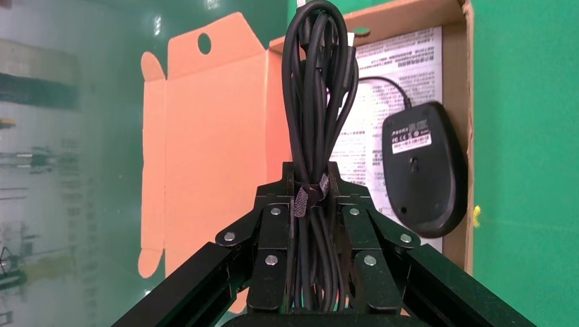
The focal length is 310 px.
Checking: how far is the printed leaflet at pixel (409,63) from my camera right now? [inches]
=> 10.1 in.
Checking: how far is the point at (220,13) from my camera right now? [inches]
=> 15.6 in.
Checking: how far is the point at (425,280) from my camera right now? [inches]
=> 3.8 in.
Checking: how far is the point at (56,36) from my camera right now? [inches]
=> 28.8 in.
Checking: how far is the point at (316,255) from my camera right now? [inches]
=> 5.9 in.
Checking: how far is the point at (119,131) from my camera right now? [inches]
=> 21.9 in.
